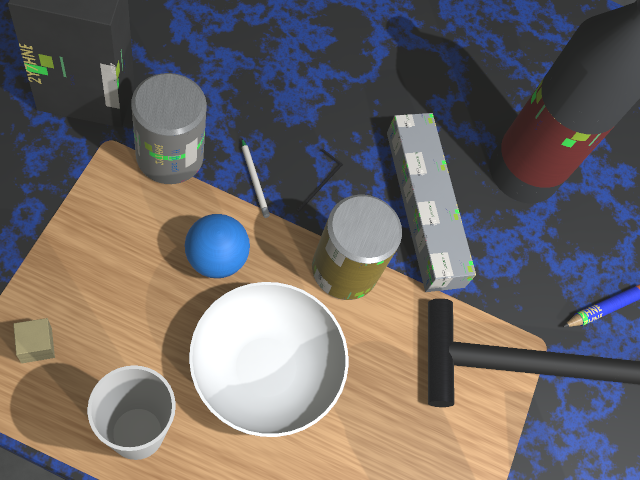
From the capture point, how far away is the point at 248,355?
2.732 feet

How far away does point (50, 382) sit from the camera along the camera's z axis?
0.794 m

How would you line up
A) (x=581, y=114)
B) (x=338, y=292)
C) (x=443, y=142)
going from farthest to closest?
(x=443, y=142)
(x=338, y=292)
(x=581, y=114)

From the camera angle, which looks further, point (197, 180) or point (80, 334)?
point (197, 180)

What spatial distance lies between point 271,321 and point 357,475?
0.176 metres

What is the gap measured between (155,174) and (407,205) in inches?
11.07

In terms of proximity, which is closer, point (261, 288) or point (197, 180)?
point (261, 288)

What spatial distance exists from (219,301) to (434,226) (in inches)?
9.75

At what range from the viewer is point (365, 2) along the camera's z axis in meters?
1.054

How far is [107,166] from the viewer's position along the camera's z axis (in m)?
0.899

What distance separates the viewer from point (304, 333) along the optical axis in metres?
0.846

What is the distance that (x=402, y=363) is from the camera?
33.84 inches

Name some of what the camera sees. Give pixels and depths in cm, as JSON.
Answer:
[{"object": "hammer", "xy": [505, 359], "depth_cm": 85.3}, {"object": "cup", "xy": [132, 411], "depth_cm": 79.1}]

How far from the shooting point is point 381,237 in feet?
2.600

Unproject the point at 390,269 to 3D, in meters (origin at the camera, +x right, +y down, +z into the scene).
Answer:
(0.078, 0.032, 0.902)

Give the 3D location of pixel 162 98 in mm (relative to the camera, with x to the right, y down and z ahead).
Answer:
(-157, -141, 818)

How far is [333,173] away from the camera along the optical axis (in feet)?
3.079

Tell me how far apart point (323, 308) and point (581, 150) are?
1.041 ft
